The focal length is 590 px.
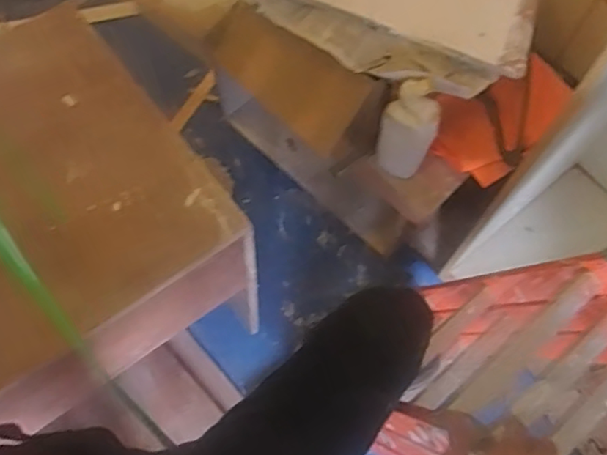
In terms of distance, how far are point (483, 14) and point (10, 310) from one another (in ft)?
3.092

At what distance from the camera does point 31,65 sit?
1.105m

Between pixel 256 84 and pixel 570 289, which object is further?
pixel 256 84

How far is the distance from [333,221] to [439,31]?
89.3 cm

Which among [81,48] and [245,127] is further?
[245,127]

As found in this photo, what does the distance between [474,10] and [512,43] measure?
0.298 feet

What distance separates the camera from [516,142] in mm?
1170

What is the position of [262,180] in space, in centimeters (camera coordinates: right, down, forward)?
(-13.3, -15.2, 190.0)

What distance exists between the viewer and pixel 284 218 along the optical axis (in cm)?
183.7

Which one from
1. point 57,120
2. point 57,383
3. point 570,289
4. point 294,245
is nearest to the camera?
point 570,289

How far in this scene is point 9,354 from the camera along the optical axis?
2.918 ft

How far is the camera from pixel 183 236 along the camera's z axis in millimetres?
1001

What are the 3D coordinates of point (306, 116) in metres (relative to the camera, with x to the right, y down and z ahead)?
(0.005, -0.214, 1.129)

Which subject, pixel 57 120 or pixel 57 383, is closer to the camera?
pixel 57 383

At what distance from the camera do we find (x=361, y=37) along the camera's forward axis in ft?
3.368

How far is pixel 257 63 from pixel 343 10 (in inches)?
8.77

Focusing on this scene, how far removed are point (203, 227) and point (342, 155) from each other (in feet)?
1.163

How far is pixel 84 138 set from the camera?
3.479 ft

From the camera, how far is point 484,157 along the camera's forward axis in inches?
46.27

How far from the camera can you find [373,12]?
1055 millimetres

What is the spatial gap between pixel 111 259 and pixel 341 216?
0.998m

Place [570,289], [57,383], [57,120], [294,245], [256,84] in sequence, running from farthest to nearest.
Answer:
[294,245], [256,84], [57,120], [57,383], [570,289]

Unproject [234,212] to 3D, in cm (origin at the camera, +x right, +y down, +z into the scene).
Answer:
(-12.1, -2.7, 102.5)
